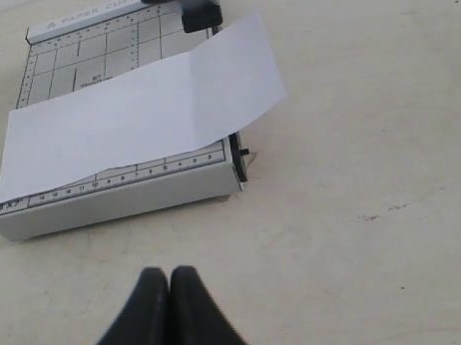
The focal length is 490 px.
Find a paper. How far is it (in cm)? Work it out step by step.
Position in the image: (179, 104)
Endpoints: (1, 172), (275, 60)
Size in the image = sqrt((275 - 1)^2 + (172 - 60)^2) = 296 px
True size ≈ 21.3 cm
Depth = focal length * true size / size in the image = 490 * 21.3 / 296 = 35.3 cm
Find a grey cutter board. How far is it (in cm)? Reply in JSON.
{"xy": [72, 57], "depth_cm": 43.8}
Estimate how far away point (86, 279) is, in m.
0.33
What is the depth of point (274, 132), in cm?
35.8
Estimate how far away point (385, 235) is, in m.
0.28
